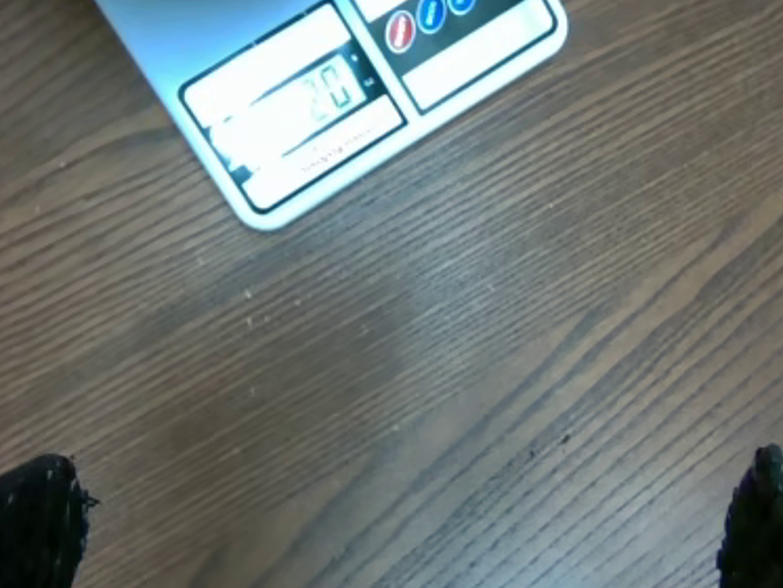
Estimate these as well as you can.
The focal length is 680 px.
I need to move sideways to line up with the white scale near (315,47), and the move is 1.5 inches left.
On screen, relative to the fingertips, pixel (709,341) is higher.
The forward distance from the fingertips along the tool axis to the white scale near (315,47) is 7.7 inches.
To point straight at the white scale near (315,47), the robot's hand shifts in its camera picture up.
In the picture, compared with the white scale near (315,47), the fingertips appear lower.
